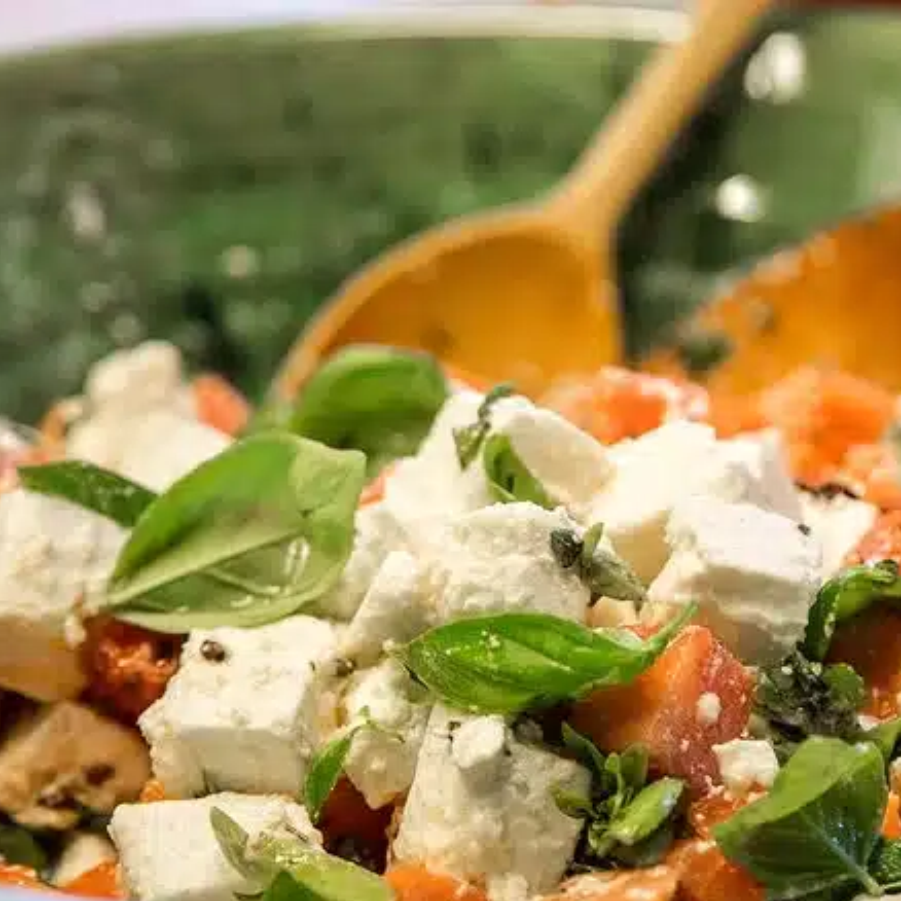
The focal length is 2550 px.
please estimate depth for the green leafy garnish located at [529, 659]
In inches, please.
12.0
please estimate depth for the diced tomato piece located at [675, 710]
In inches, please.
12.2
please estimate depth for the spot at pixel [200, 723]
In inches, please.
12.7
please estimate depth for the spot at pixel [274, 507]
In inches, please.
13.6
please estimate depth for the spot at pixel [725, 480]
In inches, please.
13.3
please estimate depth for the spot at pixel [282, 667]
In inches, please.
12.9
